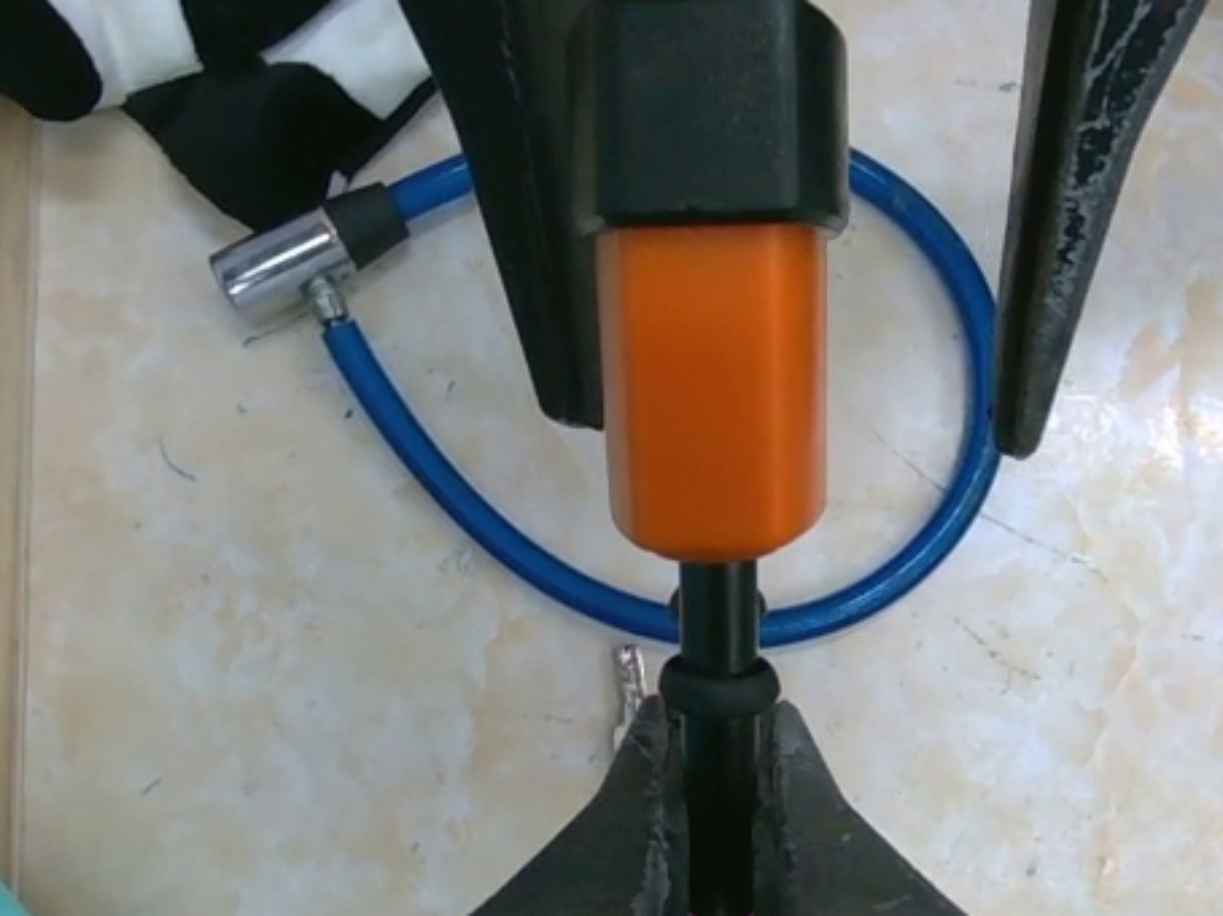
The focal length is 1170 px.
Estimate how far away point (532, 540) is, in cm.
36.7
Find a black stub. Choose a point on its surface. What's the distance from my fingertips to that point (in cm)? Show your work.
Where the fingertips would meet: pixel (727, 733), depth: about 14.9 cm
Black stub: pixel (712, 138), depth: about 8.4 cm
Forward = object depth - fingertip depth = 8.4 - 14.9 = -6.5 cm
Right of the fingertips: about -0.1 cm
Down from the fingertips: about -5.1 cm
Straight-line distance = sqrt(forward^2 + right^2 + down^2) = sqrt((-6.5)^2 + (-0.1)^2 + (-5.1)^2) = 8.3 cm
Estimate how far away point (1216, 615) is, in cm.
37.2
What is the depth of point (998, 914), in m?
0.357
